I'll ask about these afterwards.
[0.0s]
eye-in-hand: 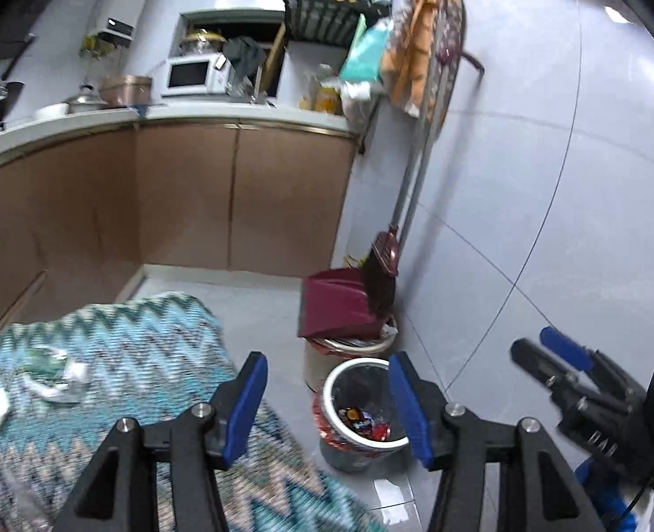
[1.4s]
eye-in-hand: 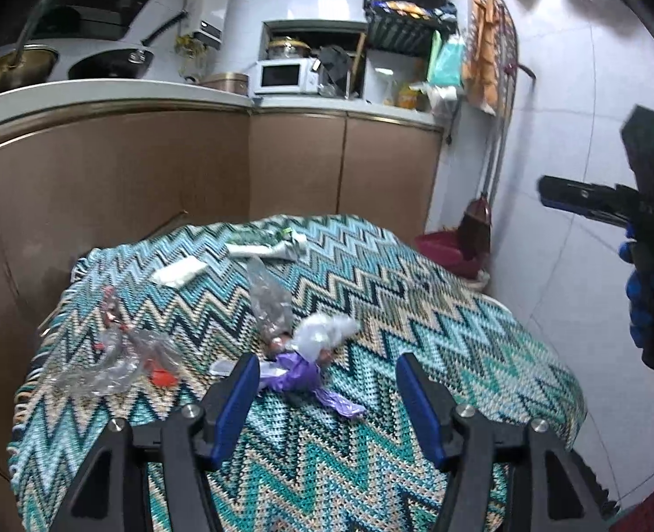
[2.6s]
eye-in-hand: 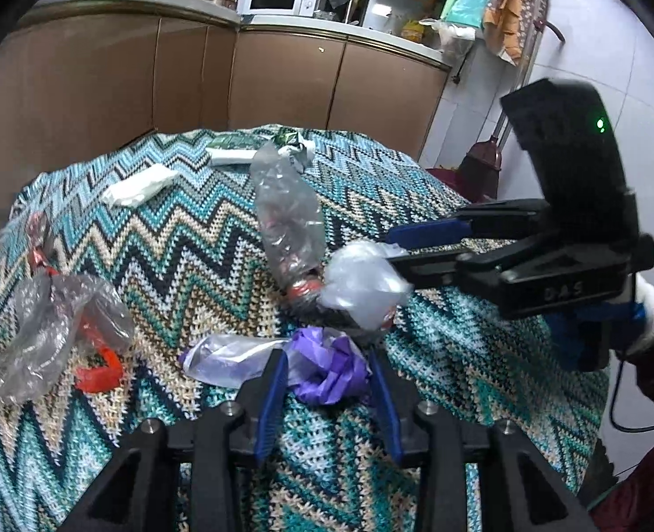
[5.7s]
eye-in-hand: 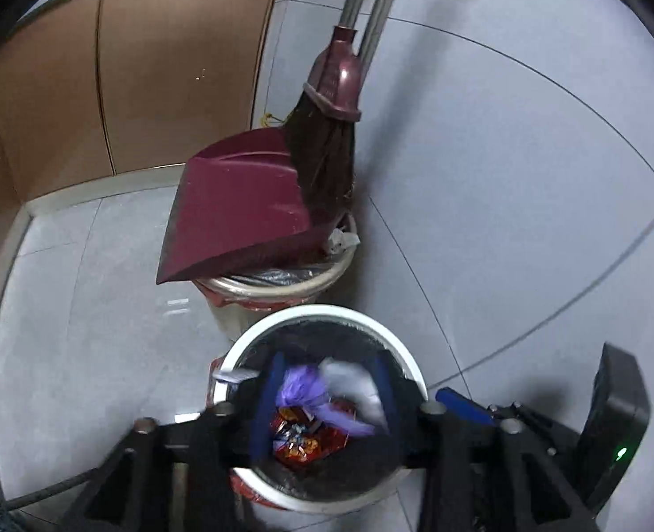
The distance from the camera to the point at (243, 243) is 28.5 centimeters.
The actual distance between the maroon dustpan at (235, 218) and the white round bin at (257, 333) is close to 15.5 centimeters.
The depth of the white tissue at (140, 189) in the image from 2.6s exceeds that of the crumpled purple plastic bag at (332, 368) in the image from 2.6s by 8.9 centimeters.
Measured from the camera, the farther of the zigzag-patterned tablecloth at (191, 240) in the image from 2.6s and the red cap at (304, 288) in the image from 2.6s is the zigzag-patterned tablecloth.
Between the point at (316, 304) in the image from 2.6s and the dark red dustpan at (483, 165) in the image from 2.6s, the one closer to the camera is the point at (316, 304) in the image from 2.6s.
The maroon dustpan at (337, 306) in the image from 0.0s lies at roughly 76.1 centimeters from the camera.
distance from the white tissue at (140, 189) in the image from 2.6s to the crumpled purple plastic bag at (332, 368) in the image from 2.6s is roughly 22.6 centimeters
